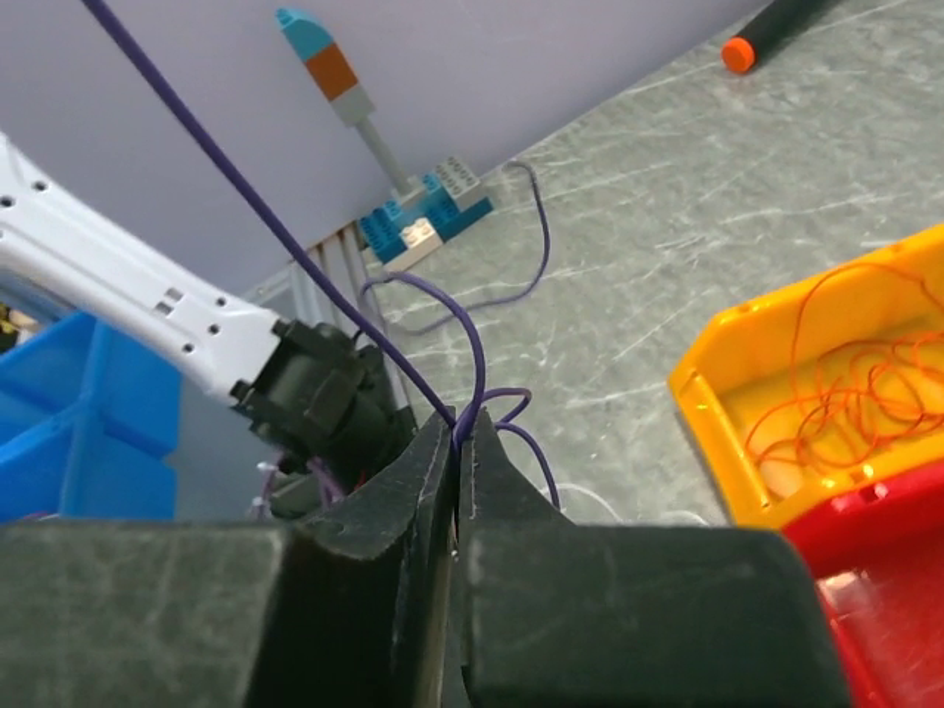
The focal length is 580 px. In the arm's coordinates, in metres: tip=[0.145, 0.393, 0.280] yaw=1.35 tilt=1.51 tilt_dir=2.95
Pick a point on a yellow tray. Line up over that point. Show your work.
Yellow tray: pixel (732, 376)
Spot straight below the gripper: (653, 622)
Offset right in the image ≈ 0.079 m
Offset up in the image ≈ 0.143 m
Image right, in the arm's axes = (cos(yaw), sin(yaw)) = (cos(1.35), sin(1.35)) = (0.219, 0.976)
Image up, in the arm's axes = (-sin(yaw), cos(yaw)) = (-0.976, 0.219)
Move = offset right * image right + offset up * image up = 0.079 * (0.219, 0.976) + 0.143 * (-0.976, 0.219) = (-0.122, 0.108) m
Target = tip + move = (0.145, 0.393) + (-0.122, 0.108) = (0.023, 0.501) m
Length of the move = sqrt((-0.122)^2 + 0.108^2) = 0.163 m
Lined up before the move (within 0.02 m)? 0.163 >= 0.02, so no
